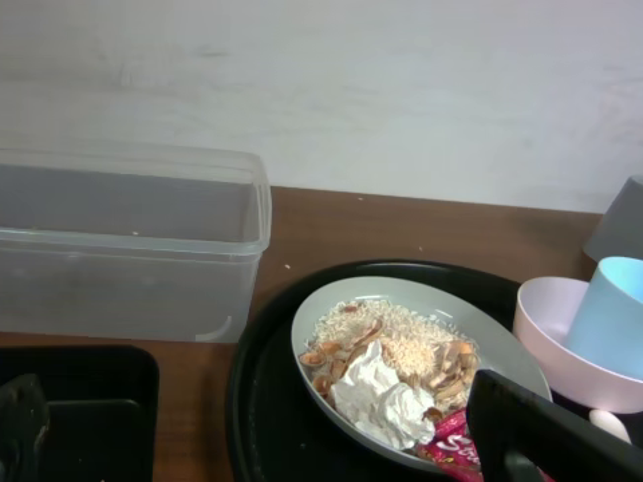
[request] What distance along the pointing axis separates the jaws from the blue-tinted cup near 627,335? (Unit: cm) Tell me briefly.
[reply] Around 17.1 centimetres to go.
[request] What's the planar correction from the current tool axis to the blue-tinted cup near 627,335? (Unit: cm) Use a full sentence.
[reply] It's 25.6 centimetres right and 11.8 centimetres down in the gripper's frame.
